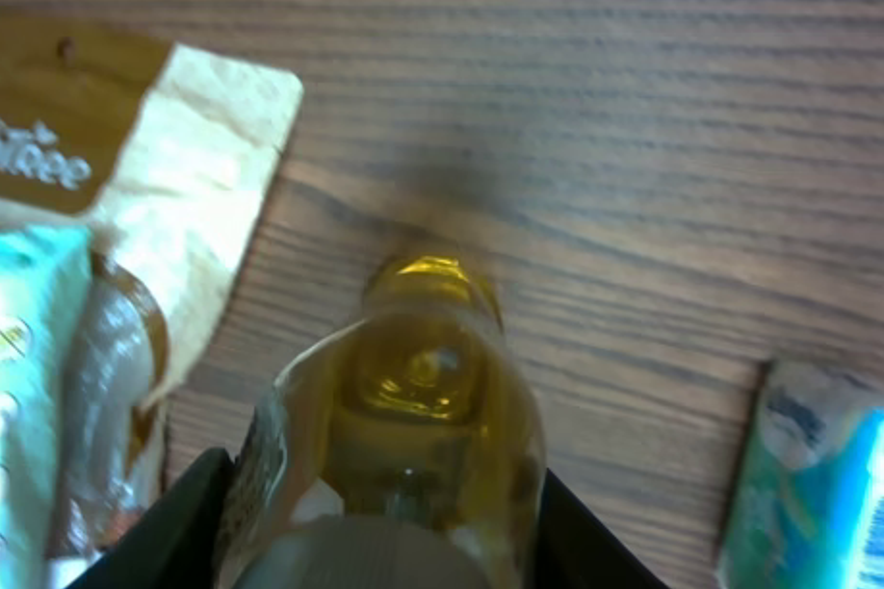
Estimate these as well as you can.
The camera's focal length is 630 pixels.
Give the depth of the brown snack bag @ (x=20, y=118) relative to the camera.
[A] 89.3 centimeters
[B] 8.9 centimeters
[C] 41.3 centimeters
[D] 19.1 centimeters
[D] 19.1 centimeters
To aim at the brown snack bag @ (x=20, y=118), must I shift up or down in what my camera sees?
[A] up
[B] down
[A] up
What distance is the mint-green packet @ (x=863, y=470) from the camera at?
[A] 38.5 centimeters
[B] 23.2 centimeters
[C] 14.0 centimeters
[C] 14.0 centimeters
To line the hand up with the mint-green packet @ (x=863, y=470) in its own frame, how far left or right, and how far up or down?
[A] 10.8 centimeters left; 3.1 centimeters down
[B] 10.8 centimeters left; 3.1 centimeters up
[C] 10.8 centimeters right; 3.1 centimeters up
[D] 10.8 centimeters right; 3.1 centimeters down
[D] 10.8 centimeters right; 3.1 centimeters down
